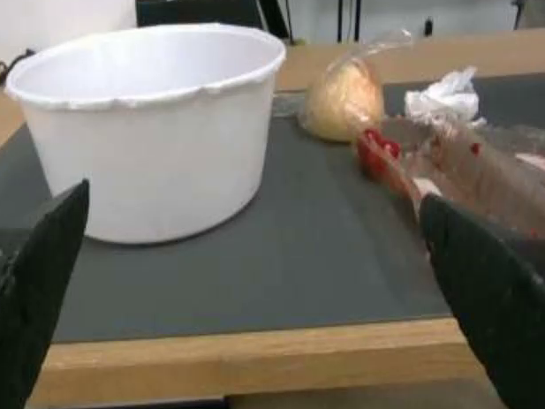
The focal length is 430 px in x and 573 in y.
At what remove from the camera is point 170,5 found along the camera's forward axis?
67.9cm

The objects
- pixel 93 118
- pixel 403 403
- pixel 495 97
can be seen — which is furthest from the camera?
pixel 403 403

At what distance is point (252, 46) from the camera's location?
1.346 feet

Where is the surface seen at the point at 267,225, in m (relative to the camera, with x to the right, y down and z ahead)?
(-0.005, 0.013, 0.350)

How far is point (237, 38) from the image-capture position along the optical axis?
16.75 inches

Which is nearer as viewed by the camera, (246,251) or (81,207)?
(81,207)

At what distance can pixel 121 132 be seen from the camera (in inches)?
10.98

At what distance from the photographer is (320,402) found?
122.4 cm

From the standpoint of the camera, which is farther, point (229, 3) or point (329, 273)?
point (229, 3)

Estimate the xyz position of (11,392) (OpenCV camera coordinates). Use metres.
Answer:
(-0.053, 0.029, 0.080)

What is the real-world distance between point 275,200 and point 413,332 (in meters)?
0.15

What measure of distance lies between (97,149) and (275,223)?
14.6cm

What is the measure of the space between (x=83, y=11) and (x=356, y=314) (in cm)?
77.5

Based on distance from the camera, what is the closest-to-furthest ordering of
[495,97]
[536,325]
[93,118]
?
[536,325]
[93,118]
[495,97]

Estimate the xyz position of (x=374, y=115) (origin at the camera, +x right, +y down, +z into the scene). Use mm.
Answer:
(105, -70, 462)

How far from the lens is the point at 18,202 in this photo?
1.237 feet

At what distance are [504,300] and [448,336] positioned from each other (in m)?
0.17

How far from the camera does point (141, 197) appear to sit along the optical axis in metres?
0.30

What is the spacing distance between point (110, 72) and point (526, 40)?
732mm

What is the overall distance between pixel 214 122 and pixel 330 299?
0.12 metres

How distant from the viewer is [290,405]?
3.982ft

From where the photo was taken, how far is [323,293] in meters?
0.29
